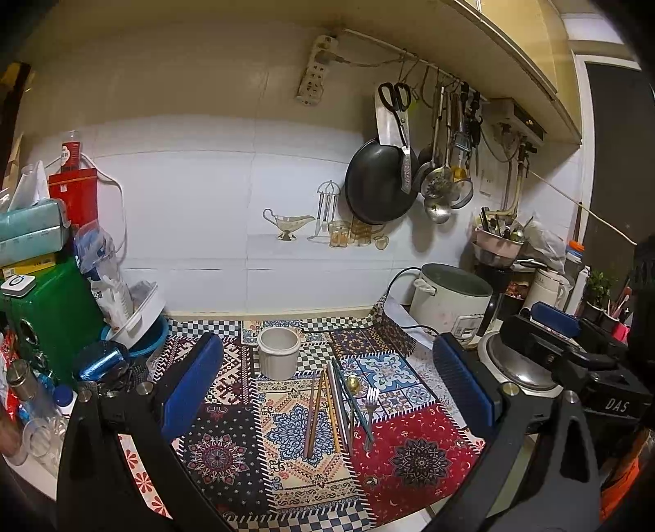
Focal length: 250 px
distance camera the patchwork patterned mat near (229,458)
A rough figure will do. Reply in plain English. Answer: It's 12 inches away.
Tell me which of point (438,232) and point (452,442) sits nearer to the lens. Reply in plain English. Answer: It looks like point (452,442) is nearer.
Range to point (364,147)? A rough figure will do. Reply in plain English. Answer: I'd say 22 inches.
Pick the farther one: point (162,253) or point (250,473). Reply in plain English. Answer: I'd go with point (162,253).
Which is nearer to the camera, would you say: point (254,436) or point (495,221)? Reply in plain English. Answer: Should be point (254,436).
distance the patchwork patterned mat near (229,458) and point (254,436)
A rough figure will do. Reply in plain English. Answer: Roughly 3 inches.
